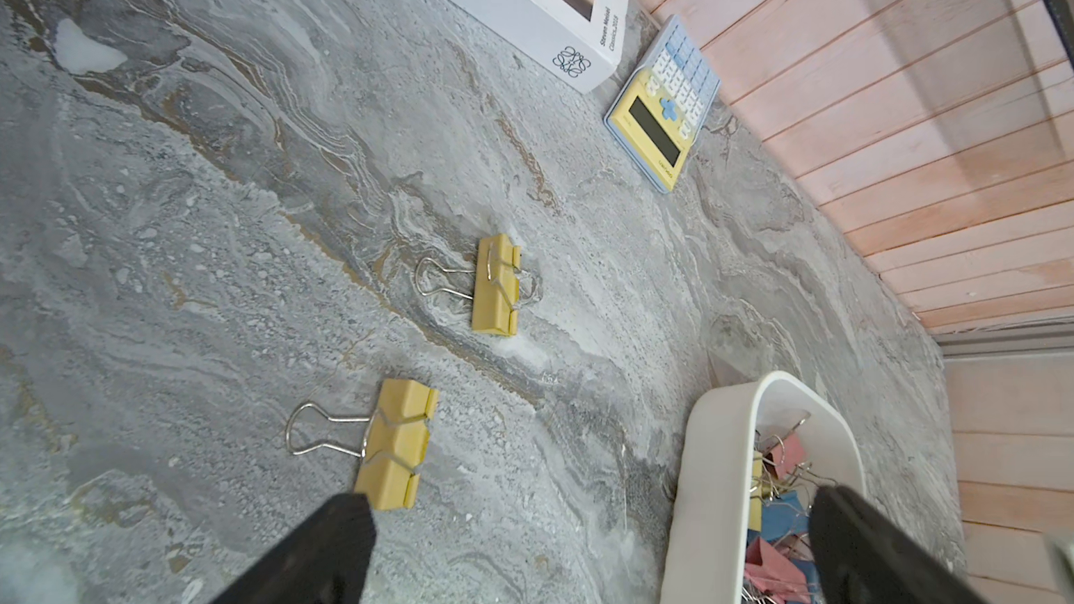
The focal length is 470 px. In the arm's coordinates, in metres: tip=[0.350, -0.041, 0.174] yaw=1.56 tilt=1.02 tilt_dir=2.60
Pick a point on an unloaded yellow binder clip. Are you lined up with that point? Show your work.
Unloaded yellow binder clip: pixel (391, 452)
Going straight down, the gripper lands at: (377, 465)
Error right in the image ~ 0.004 m
Error up in the image ~ 0.005 m
Image right, in the arm's axes = (cos(yaw), sin(yaw)) = (cos(1.56), sin(1.56)) = (0.011, 1.000)
Image up, in the arm's axes = (-sin(yaw), cos(yaw)) = (-1.000, 0.011)
Move = error right * image right + error up * image up = 0.004 * (0.011, 1.000) + 0.005 * (-1.000, 0.011) = (-0.005, 0.004) m
New position = tip + move = (0.350, -0.041) + (-0.005, 0.004) = (0.345, -0.037) m
Distance to move = sqrt((-0.005)**2 + 0.004**2) = 0.006 m
Lined up (within 0.02 m)? 0.006 < 0.02, so yes
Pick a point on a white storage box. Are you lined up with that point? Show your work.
White storage box: pixel (707, 542)
Going straight down, the gripper lands at: (377, 465)
Error right in the image ~ 0.187 m
Error up in the image ~ -0.046 m
Image right, in the arm's axes = (cos(yaw), sin(yaw)) = (cos(1.56), sin(1.56)) = (0.011, 1.000)
Image up, in the arm's axes = (-sin(yaw), cos(yaw)) = (-1.000, 0.011)
Move = error right * image right + error up * image up = 0.187 * (0.011, 1.000) + (-0.046) * (-1.000, 0.011) = (0.048, 0.186) m
New position = tip + move = (0.350, -0.041) + (0.048, 0.186) = (0.398, 0.145) m
Distance to move = sqrt(0.048**2 + 0.186**2) = 0.192 m
Lined up (within 0.02 m)? 0.192 >= 0.02, so no
